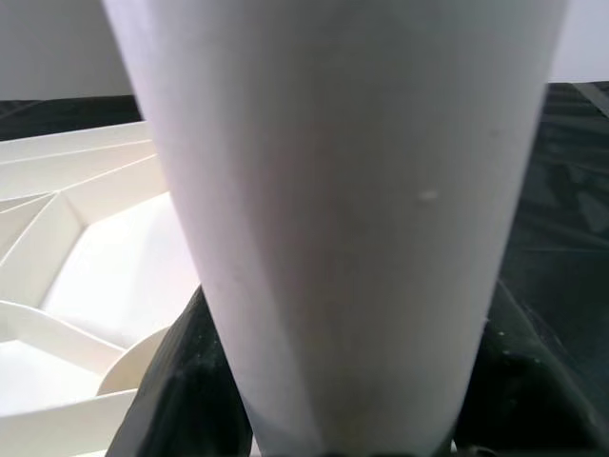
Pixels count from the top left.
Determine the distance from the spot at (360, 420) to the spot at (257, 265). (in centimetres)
Close to 2.7 centimetres.
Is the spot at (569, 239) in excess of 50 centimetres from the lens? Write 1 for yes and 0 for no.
0
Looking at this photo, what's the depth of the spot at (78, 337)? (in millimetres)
205 millimetres from the camera.
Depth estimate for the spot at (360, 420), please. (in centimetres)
5.6 centimetres from the camera.
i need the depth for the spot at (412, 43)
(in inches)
Its depth is about 1.6 inches.
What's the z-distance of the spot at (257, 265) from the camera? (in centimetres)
Maybe 5.4 centimetres.
